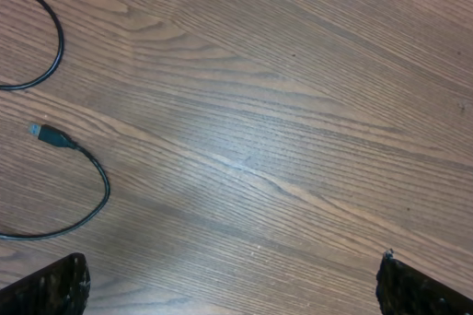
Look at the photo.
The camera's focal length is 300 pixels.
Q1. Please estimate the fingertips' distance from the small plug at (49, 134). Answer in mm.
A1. ~286 mm

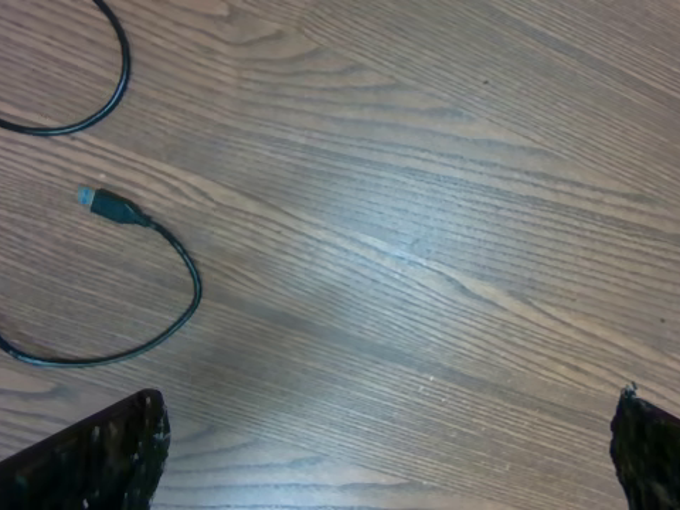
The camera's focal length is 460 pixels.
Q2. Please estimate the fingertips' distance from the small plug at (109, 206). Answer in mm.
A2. ~284 mm

